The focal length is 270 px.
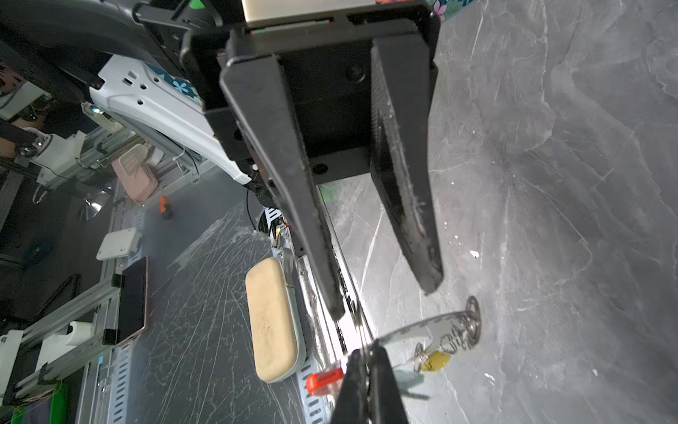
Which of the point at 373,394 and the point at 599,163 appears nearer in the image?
the point at 373,394

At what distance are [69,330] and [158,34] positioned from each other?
74.3cm

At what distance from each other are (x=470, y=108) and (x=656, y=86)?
0.269 m

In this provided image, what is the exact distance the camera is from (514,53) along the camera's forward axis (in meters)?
0.498

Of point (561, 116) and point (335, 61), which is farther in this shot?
point (561, 116)

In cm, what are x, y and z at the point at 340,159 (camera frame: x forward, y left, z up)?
(13.9, -0.2, 2.5)

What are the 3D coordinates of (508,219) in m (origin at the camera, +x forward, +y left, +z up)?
(0.386, -0.255, -0.010)

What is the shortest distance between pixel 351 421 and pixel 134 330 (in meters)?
0.694

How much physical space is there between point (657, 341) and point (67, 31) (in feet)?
2.099

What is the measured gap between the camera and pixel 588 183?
0.357 m

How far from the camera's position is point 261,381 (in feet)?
1.478

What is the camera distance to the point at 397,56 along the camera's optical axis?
0.305 feet

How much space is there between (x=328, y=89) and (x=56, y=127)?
1346 millimetres

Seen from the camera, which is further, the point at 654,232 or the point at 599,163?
the point at 599,163

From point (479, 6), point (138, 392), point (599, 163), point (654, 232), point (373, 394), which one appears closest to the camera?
point (373, 394)

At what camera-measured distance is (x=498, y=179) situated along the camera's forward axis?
0.415 m

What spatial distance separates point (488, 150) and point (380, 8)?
411mm

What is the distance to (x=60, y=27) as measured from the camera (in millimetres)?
247

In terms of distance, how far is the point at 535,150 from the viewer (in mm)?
408

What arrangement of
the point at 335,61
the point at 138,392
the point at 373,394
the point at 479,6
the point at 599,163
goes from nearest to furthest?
the point at 373,394, the point at 335,61, the point at 599,163, the point at 138,392, the point at 479,6

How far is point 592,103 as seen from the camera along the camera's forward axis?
396 millimetres

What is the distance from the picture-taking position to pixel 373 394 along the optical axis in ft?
0.237

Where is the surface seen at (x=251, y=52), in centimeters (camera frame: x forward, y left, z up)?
(9.5, 2.9, 5.1)
